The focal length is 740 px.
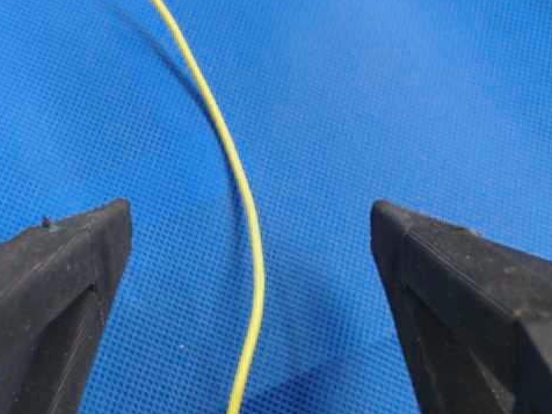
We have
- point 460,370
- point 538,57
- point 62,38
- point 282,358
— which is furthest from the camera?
point 538,57

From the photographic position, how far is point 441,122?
0.211 meters

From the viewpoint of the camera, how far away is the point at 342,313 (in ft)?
0.589

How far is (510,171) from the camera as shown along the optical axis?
20.8 cm

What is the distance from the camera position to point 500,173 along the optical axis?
0.207 meters

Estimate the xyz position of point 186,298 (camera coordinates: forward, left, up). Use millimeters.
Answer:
(174, 21, -22)

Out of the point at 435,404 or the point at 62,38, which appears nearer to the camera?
the point at 435,404

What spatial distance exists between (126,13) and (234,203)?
66 millimetres

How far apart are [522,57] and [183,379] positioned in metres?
0.142

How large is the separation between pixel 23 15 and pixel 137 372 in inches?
4.13

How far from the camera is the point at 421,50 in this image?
0.727 ft

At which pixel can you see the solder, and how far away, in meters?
[256, 248], 0.179 meters

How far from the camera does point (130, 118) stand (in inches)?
7.60

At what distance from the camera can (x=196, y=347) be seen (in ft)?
0.555

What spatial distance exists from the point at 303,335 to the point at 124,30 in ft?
0.323

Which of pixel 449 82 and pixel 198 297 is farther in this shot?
pixel 449 82

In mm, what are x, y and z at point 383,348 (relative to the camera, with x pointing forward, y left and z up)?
(178, -25, -34)

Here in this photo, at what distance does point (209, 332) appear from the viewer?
0.562 feet
